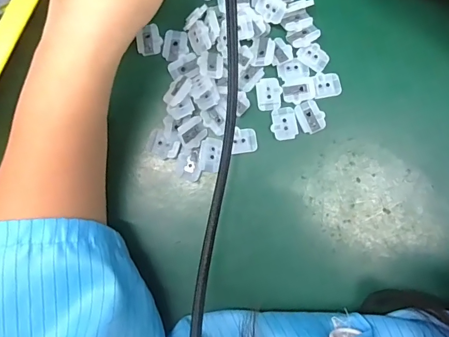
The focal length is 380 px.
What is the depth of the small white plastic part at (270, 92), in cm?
25.3
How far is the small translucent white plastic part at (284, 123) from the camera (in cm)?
25.2
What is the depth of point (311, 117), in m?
0.248
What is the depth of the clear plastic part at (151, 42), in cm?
25.9
